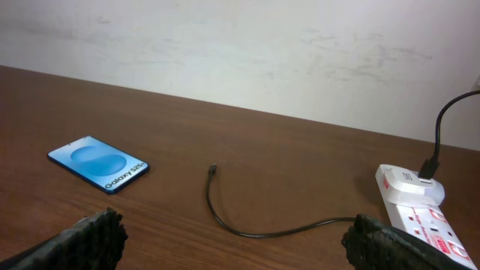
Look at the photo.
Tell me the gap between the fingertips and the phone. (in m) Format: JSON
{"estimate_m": 0.376}
